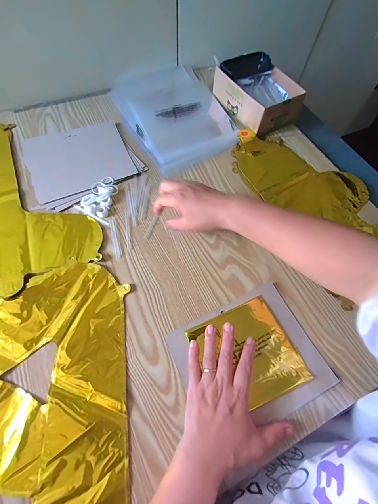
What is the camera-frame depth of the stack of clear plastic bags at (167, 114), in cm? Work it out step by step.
Opposite edges: (151, 75), (203, 161)
Actual span parallel to the image plane ~ 23.6 cm
Span in pixels = sqrt((203 - 151)**2 + (161 - 75)**2) = 100 px
Focal length ~ 250 px
Distance = focal length * actual span / span in pixels = 250 * 23.6 / 100 = 59.0 cm
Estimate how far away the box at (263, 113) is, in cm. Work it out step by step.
Opposite edges: (212, 92), (305, 92)
Actual span parallel to the image plane ~ 21.6 cm
Span in pixels = 305 - 212 = 93 px
Distance = focal length * actual span / span in pixels = 250 * 21.6 / 93 = 58.1 cm
